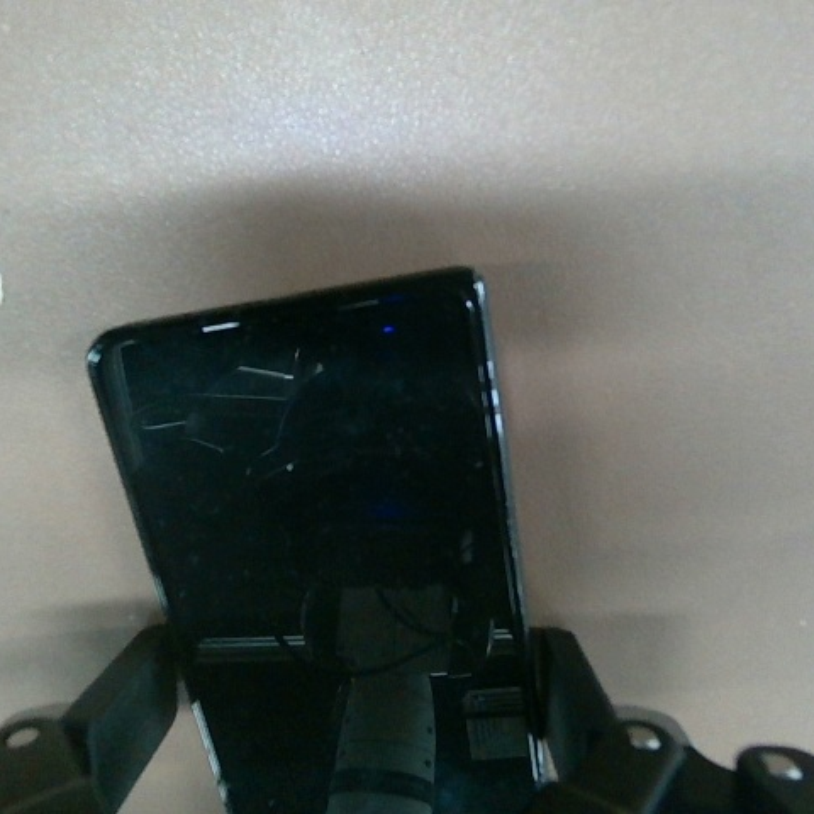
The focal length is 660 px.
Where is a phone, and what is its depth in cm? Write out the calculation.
Position in the image: (307, 441)
Opposite edges: (157, 584), (513, 536)
Apparent size = √((513 − 157)² + (584 − 536)²) = 359 px
Physical size ≈ 7.1 cm
Distance from the camera = focal length × physical size / apparent size = 660 × 7.1 / 359 = 13.1 cm
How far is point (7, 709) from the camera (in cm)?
14.6
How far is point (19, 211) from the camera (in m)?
0.113
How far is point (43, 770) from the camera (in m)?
0.099
